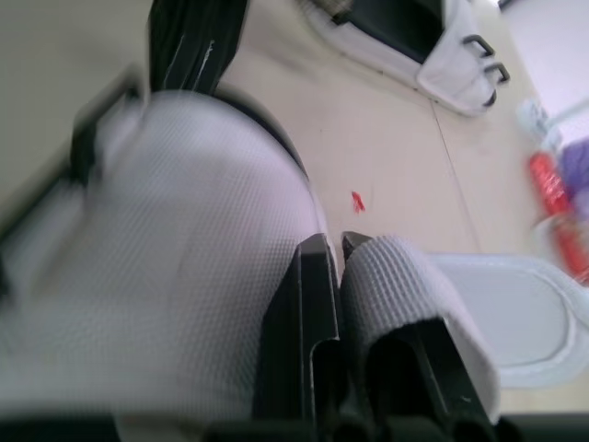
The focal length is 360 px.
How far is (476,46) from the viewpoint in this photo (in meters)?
0.302

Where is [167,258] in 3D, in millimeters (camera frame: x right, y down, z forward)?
(-28, 7, 78)

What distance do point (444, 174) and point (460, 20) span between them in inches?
5.09

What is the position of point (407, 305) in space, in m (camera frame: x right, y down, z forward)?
(0.019, 0.014, 0.060)

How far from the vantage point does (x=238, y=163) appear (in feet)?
0.354

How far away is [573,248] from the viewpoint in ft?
1.233

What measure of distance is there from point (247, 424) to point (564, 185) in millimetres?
475

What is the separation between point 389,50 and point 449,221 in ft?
0.461

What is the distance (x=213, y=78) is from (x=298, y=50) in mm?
128

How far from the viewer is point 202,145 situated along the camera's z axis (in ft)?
0.346

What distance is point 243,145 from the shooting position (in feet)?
0.384

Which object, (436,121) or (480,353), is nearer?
(480,353)

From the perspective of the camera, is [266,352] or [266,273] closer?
[266,352]

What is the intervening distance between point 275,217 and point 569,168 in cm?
44.7

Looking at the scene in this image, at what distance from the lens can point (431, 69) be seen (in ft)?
0.996

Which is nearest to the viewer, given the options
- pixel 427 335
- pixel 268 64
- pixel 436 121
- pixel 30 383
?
pixel 427 335

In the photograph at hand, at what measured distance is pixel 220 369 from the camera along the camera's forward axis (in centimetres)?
6.8

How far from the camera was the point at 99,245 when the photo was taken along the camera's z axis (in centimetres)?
7.8

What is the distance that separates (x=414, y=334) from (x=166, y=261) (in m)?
0.052

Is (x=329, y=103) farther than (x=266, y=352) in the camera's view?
Yes

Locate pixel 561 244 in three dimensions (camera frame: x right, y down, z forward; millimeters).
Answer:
(290, 21, 381)

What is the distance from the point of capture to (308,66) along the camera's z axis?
0.767 ft

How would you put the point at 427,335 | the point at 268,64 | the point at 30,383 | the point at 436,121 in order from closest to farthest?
the point at 427,335, the point at 30,383, the point at 268,64, the point at 436,121
